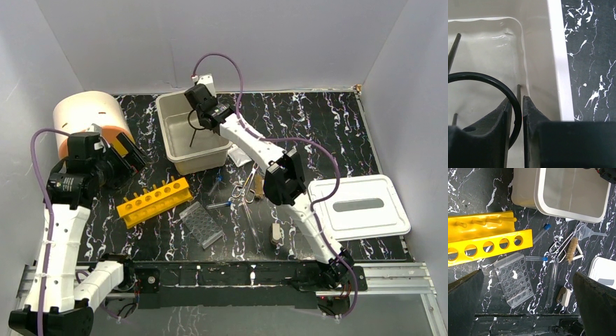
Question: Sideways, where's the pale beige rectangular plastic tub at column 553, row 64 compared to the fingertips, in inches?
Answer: 1.2 inches right

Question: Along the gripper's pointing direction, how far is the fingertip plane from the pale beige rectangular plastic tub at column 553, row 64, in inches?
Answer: approximately 0.3 inches

